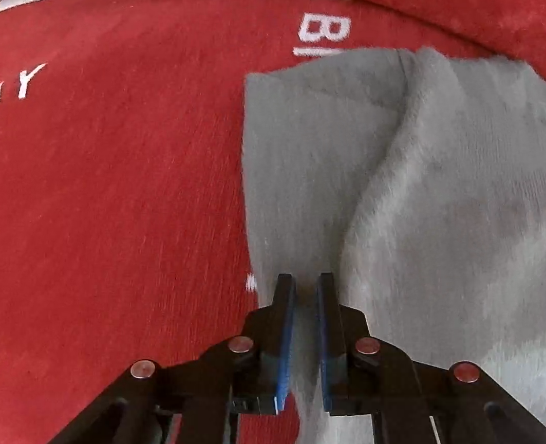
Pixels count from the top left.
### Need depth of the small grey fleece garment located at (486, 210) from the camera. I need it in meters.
Roughly 0.143 m.

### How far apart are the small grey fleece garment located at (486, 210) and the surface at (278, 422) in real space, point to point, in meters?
Roughly 0.163 m.

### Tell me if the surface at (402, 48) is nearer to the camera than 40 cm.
Yep.

